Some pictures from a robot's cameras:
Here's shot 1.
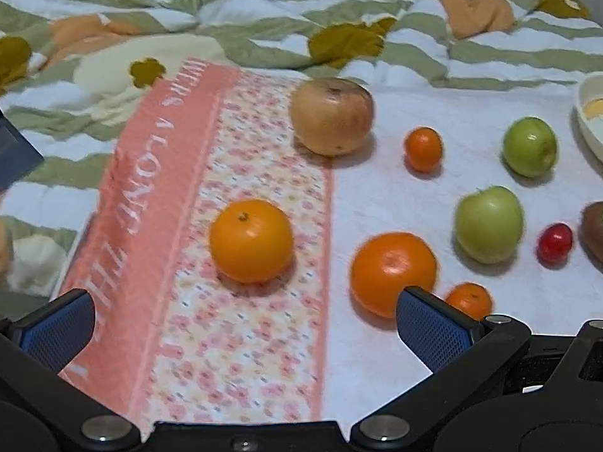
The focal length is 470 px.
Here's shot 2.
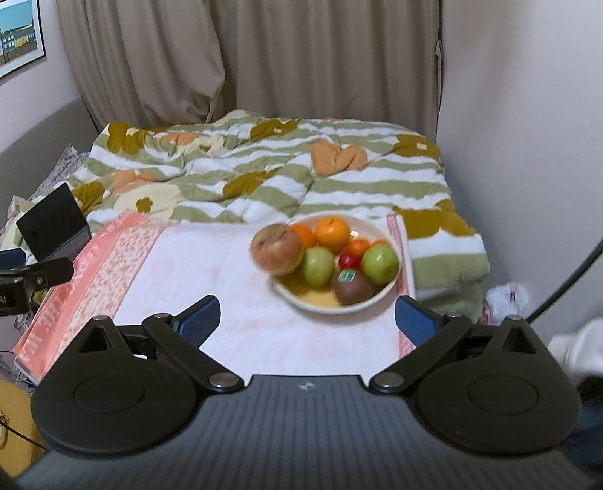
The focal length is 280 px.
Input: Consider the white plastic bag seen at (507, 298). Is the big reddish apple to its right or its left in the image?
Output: left
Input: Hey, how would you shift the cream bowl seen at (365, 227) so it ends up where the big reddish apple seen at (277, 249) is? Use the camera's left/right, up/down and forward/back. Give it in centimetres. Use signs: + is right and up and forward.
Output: -13.7, -2.9, -12.3
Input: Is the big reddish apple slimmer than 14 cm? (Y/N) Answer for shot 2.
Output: Y
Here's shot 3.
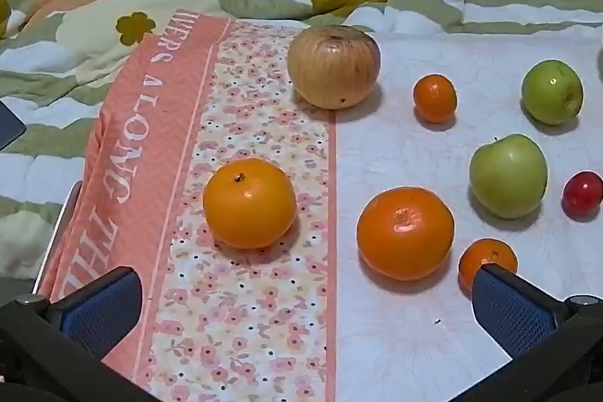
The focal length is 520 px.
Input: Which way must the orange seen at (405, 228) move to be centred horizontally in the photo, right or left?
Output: left
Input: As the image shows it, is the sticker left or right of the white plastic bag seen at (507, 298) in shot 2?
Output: left
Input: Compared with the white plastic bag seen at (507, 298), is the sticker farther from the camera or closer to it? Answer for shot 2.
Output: closer
